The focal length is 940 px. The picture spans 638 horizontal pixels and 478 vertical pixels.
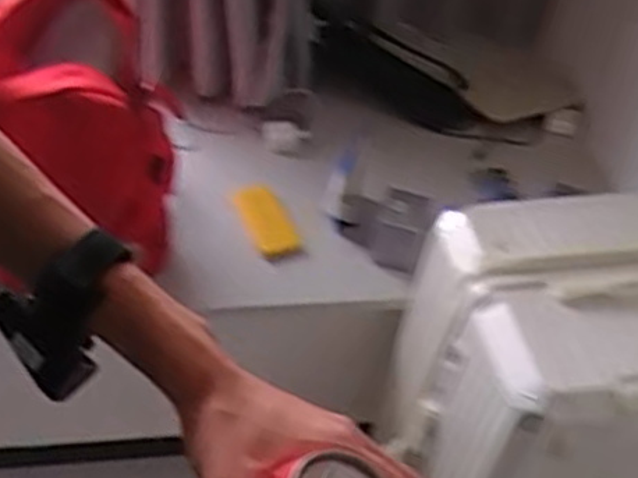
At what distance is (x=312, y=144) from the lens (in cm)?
172.5

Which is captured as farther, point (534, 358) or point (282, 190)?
point (282, 190)

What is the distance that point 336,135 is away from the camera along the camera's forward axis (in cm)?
170.7

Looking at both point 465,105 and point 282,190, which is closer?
point 282,190

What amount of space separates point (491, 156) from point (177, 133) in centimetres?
58.5

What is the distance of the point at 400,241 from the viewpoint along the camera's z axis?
59.47 inches

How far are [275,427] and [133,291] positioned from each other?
0.359ft

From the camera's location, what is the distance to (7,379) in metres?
1.59

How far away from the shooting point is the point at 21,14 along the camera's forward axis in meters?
1.32

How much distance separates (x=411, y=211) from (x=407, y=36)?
2.327 feet

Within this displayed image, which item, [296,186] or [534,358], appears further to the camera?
[296,186]

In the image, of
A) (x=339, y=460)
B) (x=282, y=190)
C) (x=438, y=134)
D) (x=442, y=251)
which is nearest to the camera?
(x=339, y=460)

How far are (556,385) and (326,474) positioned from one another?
668mm

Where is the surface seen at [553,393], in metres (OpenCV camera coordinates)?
(0.262, 0.173, 1.069)

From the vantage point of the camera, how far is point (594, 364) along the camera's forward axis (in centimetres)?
109.1

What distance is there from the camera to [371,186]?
1580mm

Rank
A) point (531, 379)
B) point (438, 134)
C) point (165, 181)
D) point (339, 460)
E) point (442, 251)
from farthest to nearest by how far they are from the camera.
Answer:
1. point (438, 134)
2. point (165, 181)
3. point (442, 251)
4. point (531, 379)
5. point (339, 460)

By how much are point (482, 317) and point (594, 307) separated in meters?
0.13

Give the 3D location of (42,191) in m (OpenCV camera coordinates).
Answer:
(-0.156, -0.027, 0.520)

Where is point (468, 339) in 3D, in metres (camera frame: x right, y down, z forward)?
(0.186, 0.125, 1.182)

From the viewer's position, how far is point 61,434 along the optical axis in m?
1.63

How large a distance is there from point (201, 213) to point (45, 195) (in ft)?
3.54

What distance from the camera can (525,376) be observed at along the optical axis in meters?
1.08
